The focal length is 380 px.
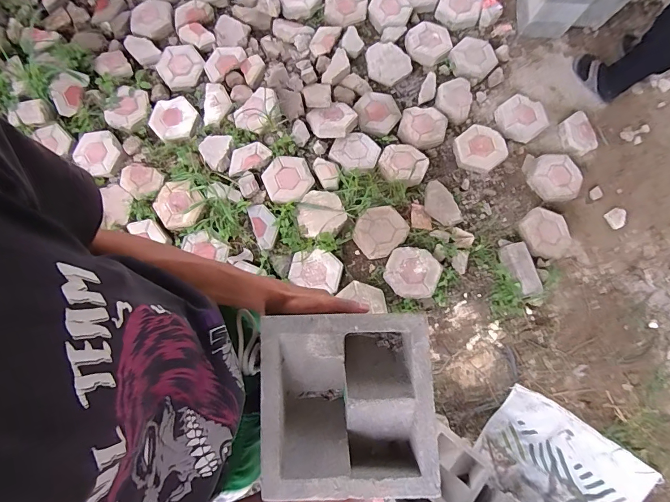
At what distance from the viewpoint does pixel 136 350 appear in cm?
26.1

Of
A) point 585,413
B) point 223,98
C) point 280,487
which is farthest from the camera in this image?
point 223,98

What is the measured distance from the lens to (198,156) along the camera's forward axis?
1.513 meters

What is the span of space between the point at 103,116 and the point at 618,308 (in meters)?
2.247

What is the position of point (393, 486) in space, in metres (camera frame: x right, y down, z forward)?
(0.062, 0.260, 0.424)

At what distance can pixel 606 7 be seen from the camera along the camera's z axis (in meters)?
1.765

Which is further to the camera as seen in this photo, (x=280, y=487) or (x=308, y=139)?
(x=308, y=139)

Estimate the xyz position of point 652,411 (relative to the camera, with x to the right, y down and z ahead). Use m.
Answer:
(1.082, 0.554, 1.421)

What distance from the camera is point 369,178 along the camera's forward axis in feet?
5.070

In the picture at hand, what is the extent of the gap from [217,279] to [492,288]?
4.140 feet

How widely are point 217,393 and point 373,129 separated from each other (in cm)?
147.1

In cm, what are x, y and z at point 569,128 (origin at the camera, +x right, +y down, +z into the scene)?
(100.6, -53.5, 175.2)

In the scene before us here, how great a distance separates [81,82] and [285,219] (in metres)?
1.047

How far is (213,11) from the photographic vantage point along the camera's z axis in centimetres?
165.5

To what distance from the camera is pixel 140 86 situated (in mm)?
1578

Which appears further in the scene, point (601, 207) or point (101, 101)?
point (601, 207)

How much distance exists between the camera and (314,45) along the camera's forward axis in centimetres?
170.1

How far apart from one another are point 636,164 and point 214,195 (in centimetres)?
181.5

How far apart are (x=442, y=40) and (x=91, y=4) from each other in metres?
1.625

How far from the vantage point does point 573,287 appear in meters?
1.586

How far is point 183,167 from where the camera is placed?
1.508 meters

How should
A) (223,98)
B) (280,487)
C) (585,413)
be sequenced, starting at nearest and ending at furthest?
(280,487)
(585,413)
(223,98)
